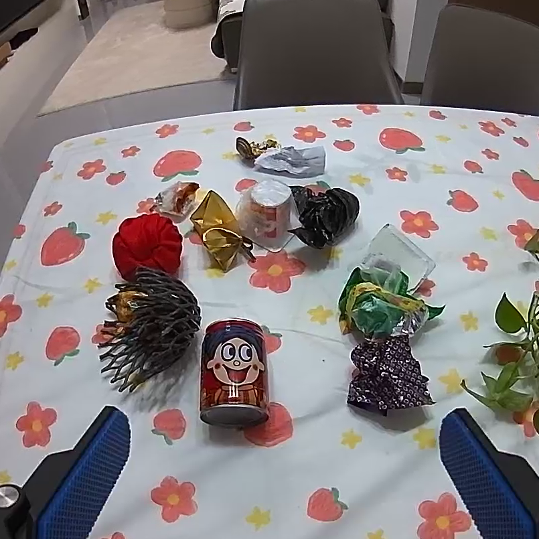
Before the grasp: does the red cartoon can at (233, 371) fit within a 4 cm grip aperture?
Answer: Nope
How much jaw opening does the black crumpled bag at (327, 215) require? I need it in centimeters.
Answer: Around 7.6 cm, I'd say.
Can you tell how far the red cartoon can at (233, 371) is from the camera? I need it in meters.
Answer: I'd estimate 0.357 m.
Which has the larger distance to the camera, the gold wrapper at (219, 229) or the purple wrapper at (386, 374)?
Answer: the gold wrapper
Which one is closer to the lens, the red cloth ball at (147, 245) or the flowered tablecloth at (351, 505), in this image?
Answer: Should be the flowered tablecloth.
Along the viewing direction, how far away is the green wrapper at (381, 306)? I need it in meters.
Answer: I'd say 0.394 m.
